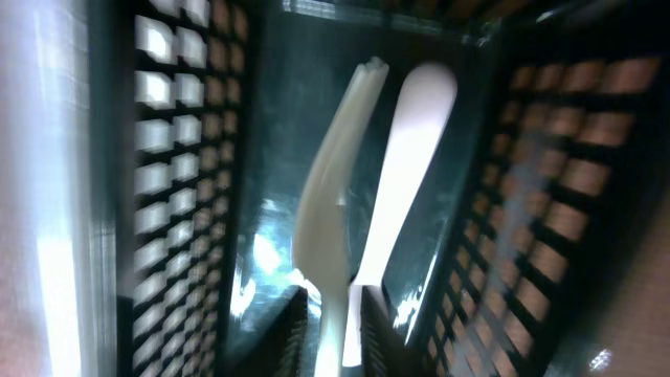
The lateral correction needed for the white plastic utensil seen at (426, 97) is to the right.
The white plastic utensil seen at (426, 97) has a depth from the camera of 14.5 centimetres.
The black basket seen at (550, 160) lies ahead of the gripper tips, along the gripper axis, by 2.6 centimetres.
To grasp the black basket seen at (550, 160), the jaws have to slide right.
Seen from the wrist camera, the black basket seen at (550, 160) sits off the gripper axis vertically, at 3.6 centimetres up.
